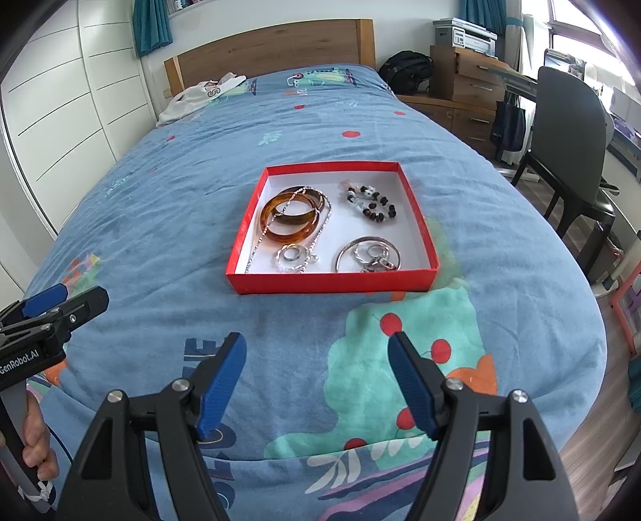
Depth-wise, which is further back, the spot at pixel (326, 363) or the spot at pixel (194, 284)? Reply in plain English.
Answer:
Of the spot at pixel (326, 363) and the spot at pixel (194, 284), the more distant from the viewpoint is the spot at pixel (194, 284).
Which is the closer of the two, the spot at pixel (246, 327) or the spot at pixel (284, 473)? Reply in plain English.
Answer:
Between the spot at pixel (246, 327) and the spot at pixel (284, 473), the one more in the foreground is the spot at pixel (284, 473).
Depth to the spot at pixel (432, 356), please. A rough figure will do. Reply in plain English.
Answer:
Seen from the camera, the spot at pixel (432, 356) lies at a depth of 7 inches.
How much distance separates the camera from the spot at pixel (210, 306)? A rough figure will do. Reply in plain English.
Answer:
The estimated depth of the spot at pixel (210, 306) from the camera is 10 inches.
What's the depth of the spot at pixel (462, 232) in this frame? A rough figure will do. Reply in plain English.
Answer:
The estimated depth of the spot at pixel (462, 232) from the camera is 10 inches.
